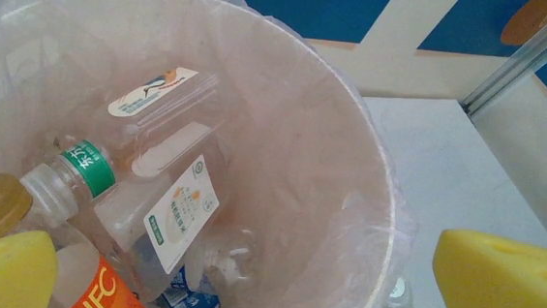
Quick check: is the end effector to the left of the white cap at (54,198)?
no
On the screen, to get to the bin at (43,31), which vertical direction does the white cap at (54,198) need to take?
up
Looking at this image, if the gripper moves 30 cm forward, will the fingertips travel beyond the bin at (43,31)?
yes
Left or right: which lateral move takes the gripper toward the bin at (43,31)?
left
